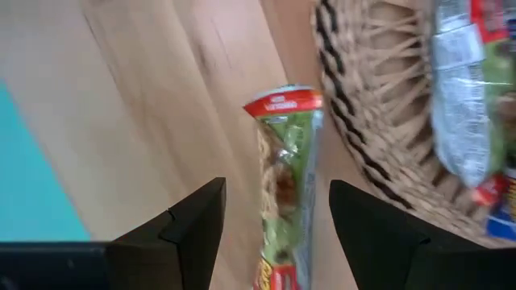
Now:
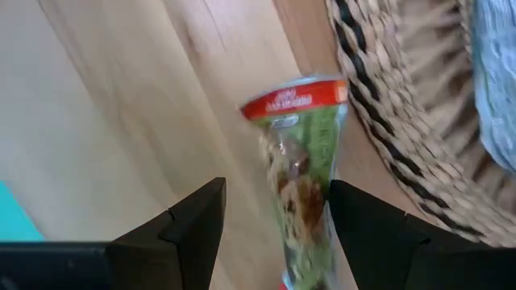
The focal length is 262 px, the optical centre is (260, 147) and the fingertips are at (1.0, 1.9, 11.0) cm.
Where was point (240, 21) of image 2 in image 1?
[244, 46]
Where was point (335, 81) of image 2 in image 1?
[313, 91]
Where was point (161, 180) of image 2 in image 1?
[172, 171]
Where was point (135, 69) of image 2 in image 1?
[158, 79]
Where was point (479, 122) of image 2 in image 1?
[435, 137]
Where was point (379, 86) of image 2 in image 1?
[354, 104]
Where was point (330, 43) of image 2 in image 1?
[315, 68]
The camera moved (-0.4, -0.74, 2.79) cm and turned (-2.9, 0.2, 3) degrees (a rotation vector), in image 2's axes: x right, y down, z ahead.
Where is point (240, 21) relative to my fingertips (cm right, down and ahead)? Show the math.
Match in image 1: (244, 46)
Lens distortion: small
Corrected for the turn = (244, 46) rotated by (2.9, -0.2, -3) degrees = (237, 31)
Shift in y = 31 - 21 = 10 px
Pixels from centre = 31 - 147 = -116 px
Depth = (focal length × move down - pixels from centre × move ahead) / shift = (262 × (-0.74) - (-116) × 2.79) / 10 = (-193.88 - (-323.64)) / 10 = 129.76 / 10 = 13.0 cm
Right of the camera = (x - centre x) × depth / focal length = (240 - 260) × 13.0 / 262 = -1.0 cm
Down from the camera = (y - centre y) × depth / focal length = (21 - 147) × 13.0 / 262 = -6.3 cm
Offset = (right, down, depth) - fingertips = (-1.0, -6.3, 13.0) - (1.0, 1.9, 11.0) = (-2.0, -8.2, 2.0) cm
If I closed now, would that point be between the fingertips? no
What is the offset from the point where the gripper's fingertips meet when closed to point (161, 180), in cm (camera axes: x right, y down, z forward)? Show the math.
Match in image 1: (172, 171)
Lens distortion: small
Corrected for the turn = (172, 171) rotated by (2.9, -0.2, -3) degrees = (172, 162)
Shift in y = 162 - 180 = -18 px
Pixels from centre = 162 - 147 = 15 px
Depth = (focal length × move down - pixels from centre × move ahead) / shift = (262 × (-0.74) - 15 × 2.79) / (-18) = (-193.88 - 41.85) / (-18) = -235.73 / (-18) = 13.1 cm
Right of the camera = (x - centre x) × depth / focal length = (161 - 260) × 13.1 / 262 = -4.9 cm
Down from the camera = (y - centre y) × depth / focal length = (180 - 147) × 13.1 / 262 = 1.7 cm
Offset = (right, down, depth) - fingertips = (-4.9, 1.7, 13.1) - (1.0, 1.9, 11.0) = (-5.9, -0.2, 2.1) cm
If I closed now, would that point be between the fingertips? no
